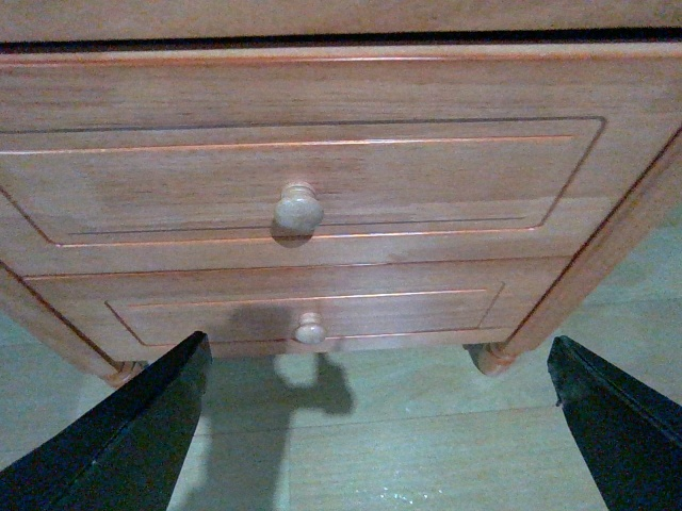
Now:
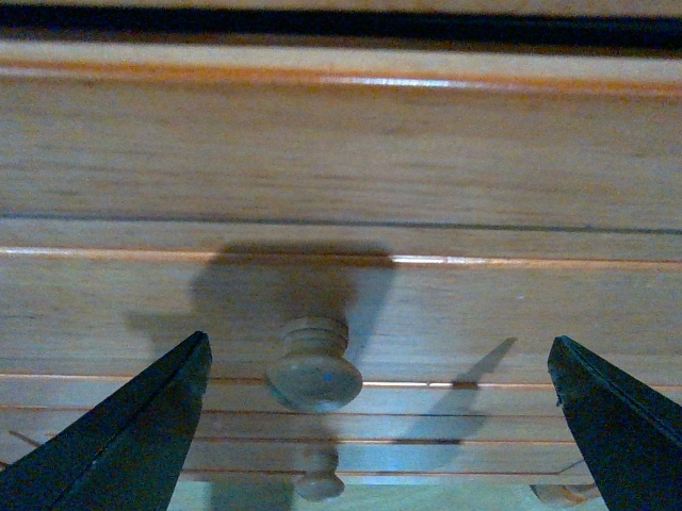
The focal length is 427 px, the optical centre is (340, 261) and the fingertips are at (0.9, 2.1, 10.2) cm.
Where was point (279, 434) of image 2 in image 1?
[282, 292]
